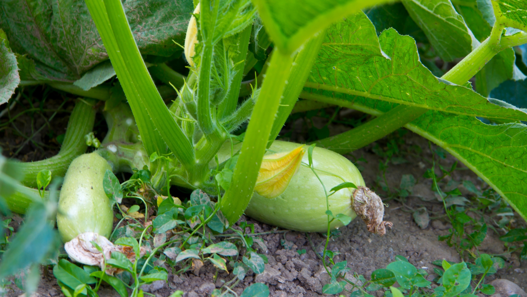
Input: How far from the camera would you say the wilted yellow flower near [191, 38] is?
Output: The wilted yellow flower near [191, 38] sits about 48.7 cm away.
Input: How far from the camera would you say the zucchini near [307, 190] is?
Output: The zucchini near [307, 190] sits about 55.0 cm away.
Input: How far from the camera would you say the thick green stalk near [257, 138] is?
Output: The thick green stalk near [257, 138] sits about 40.2 cm away.
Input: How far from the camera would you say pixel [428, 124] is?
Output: Pixel [428, 124] sits about 61.9 cm away.
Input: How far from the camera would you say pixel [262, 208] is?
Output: Pixel [262, 208] sits about 55.5 cm away.
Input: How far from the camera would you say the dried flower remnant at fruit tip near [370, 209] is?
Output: The dried flower remnant at fruit tip near [370, 209] sits about 55.0 cm away.
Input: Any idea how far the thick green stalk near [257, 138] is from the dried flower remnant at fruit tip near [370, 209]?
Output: I get 20.0 cm.
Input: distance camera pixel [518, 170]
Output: 56.7 cm.
